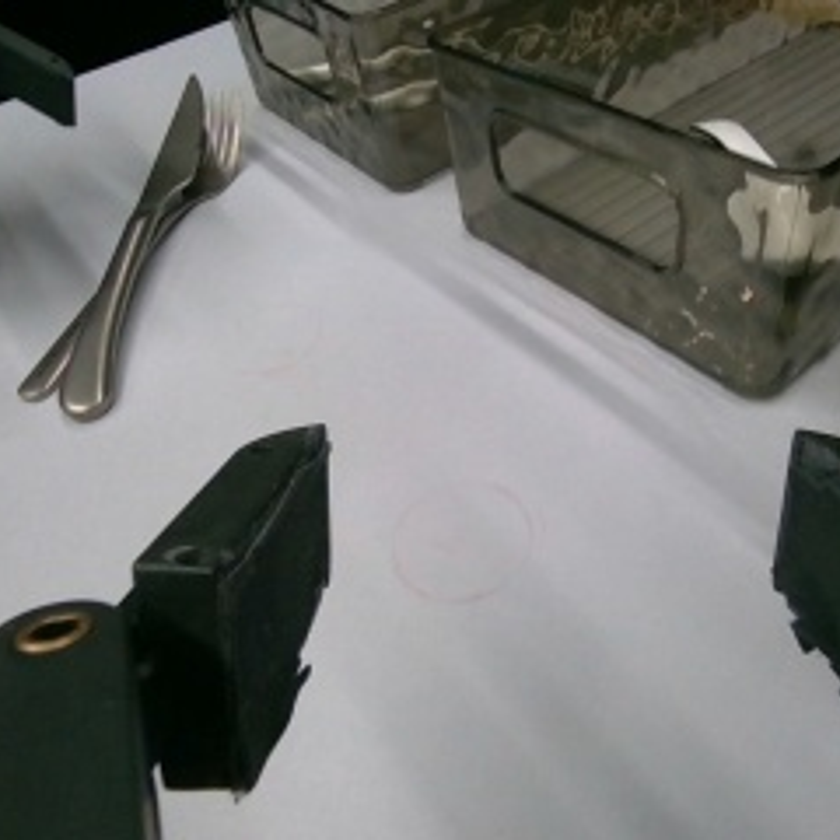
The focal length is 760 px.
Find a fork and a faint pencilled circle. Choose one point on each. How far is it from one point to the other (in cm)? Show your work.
Fork: pixel (218, 162), depth ≈ 37.6 cm
Faint pencilled circle: pixel (467, 533), depth ≈ 21.3 cm
Offset across the image ≈ 20.3 cm
Depth offset = 37.6 − 21.3 = 16.3 cm
Total distance = √(offset across the image² + depth offset²) = √(20.3² + 16.3²) = 26.0 cm
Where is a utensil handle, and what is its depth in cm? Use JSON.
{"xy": [89, 372], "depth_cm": 27.6}
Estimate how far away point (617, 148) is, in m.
0.212
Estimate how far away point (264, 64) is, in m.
0.381
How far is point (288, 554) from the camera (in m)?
0.082
